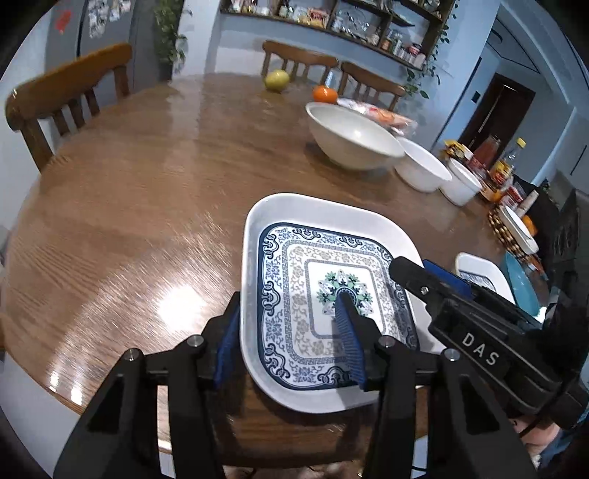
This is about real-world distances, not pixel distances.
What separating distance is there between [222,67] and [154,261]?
5.052 feet

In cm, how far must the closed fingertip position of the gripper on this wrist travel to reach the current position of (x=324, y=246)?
5.7

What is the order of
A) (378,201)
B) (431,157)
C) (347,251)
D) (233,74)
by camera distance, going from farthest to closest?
(233,74), (431,157), (378,201), (347,251)

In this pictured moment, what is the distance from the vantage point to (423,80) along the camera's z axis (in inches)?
41.30

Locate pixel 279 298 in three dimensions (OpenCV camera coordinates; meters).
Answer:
(-0.010, 0.036, 0.137)

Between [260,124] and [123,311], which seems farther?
[260,124]

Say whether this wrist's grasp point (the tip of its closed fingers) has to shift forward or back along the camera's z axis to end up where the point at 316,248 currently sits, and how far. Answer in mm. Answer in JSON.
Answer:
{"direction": "forward", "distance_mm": 40}

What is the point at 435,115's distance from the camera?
1.252 meters

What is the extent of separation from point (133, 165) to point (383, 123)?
1.656 ft

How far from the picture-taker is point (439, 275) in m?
0.157

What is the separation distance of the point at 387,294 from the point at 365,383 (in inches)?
4.38

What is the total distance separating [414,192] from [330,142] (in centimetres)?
16.7

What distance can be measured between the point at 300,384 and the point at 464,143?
3.963 meters

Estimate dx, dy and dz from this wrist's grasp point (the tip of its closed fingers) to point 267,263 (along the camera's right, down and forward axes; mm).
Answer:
(-19, -20, 20)

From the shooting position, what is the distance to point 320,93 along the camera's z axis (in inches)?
17.39

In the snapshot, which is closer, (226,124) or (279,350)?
(279,350)

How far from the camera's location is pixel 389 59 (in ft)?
3.285

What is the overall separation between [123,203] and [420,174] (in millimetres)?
360

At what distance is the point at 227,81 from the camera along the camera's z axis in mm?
463

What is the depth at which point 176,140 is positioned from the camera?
22.7 cm

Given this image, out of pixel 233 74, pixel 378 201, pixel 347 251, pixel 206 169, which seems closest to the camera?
pixel 347 251

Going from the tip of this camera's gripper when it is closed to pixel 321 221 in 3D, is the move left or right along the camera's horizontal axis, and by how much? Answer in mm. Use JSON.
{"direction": "right", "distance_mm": 21}

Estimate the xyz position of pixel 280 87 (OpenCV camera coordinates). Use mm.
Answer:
(-37, -368, 452)

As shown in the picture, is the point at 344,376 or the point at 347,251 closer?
the point at 344,376

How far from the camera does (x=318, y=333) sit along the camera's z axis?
5.12 inches

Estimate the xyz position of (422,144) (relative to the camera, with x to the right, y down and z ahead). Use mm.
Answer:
(1002, -755, 1466)

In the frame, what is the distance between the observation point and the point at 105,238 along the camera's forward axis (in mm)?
126
